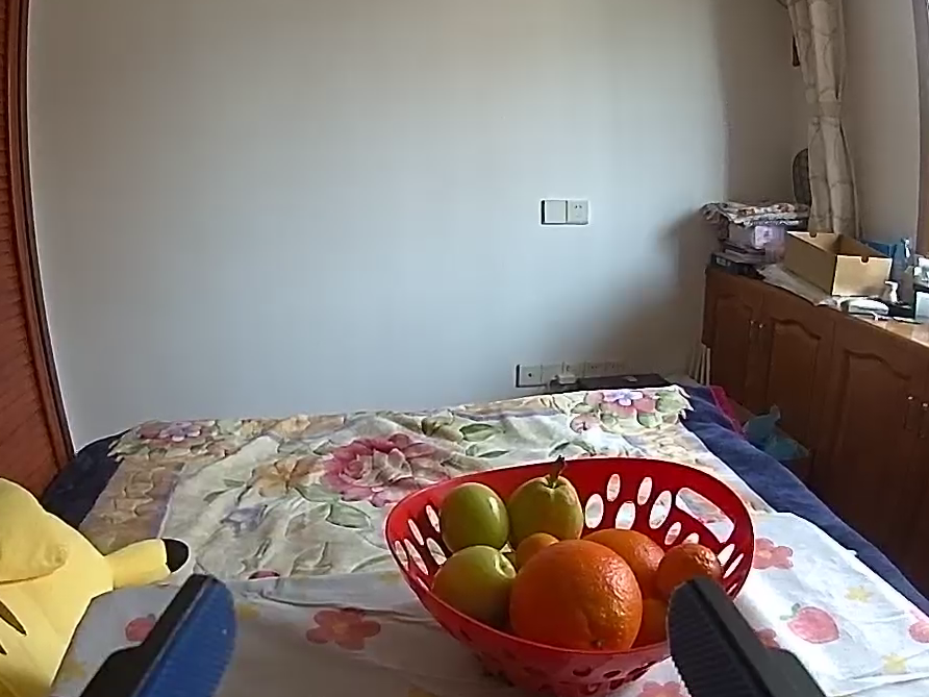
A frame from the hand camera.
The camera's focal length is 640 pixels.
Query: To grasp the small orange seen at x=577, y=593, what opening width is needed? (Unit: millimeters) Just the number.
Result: 73
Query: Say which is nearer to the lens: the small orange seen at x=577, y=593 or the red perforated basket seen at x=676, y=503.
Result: small orange
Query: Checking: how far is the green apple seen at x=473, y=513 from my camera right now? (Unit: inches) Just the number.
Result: 17.5
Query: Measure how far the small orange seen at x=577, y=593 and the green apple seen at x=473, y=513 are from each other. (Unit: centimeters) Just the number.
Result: 13.1
